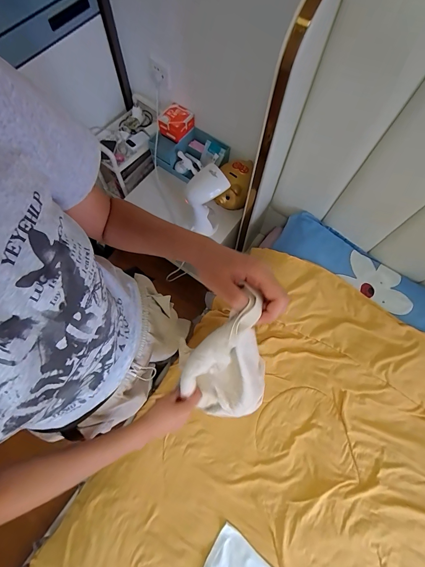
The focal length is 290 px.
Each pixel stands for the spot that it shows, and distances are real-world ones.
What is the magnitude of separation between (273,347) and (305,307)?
176 mm

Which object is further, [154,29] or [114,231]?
[154,29]

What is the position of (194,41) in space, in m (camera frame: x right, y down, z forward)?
(-0.061, -0.807, 0.933)

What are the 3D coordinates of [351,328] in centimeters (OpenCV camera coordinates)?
(43.6, 14.0, 90.4)

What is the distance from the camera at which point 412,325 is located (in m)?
0.90

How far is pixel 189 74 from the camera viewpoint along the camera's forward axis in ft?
3.45

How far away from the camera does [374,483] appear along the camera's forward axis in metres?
0.84

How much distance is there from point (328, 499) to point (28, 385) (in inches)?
35.78

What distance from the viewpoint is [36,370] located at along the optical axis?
0.26 meters

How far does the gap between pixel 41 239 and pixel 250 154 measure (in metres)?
1.05

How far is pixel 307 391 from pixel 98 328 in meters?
0.82

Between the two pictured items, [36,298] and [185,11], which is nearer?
[36,298]

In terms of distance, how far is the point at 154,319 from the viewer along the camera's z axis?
0.55m

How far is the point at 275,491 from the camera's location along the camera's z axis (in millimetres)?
839

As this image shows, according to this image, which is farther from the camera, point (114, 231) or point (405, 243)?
point (405, 243)

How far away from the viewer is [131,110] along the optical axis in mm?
1212

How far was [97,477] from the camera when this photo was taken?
0.88 meters

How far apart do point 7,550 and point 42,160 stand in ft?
5.32

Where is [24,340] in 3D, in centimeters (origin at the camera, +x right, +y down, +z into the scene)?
(-15.4, 4.6, 23.2)

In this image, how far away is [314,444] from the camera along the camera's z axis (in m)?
0.88

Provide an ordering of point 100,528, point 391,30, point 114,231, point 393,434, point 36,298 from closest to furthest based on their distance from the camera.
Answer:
point 36,298
point 114,231
point 391,30
point 100,528
point 393,434

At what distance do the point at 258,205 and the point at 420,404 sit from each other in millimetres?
852

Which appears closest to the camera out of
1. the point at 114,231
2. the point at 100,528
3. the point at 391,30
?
the point at 114,231
